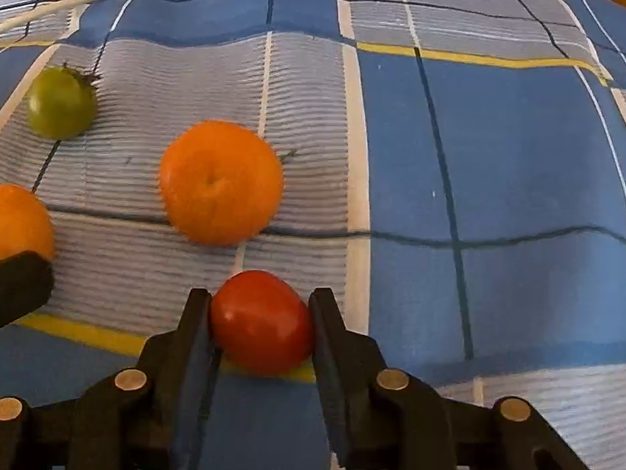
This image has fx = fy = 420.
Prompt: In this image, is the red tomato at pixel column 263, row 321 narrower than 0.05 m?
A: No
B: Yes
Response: B

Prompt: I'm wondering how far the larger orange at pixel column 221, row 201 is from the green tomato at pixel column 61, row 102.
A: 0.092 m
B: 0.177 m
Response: A

